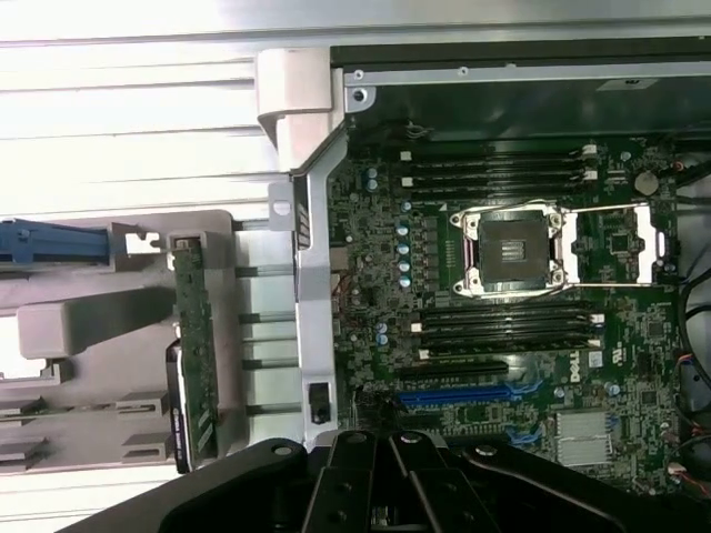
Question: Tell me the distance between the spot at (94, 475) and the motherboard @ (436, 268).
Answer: 342 millimeters

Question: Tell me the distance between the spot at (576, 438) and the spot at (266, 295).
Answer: 287 millimeters

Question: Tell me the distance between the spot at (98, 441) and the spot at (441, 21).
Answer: 460 millimeters

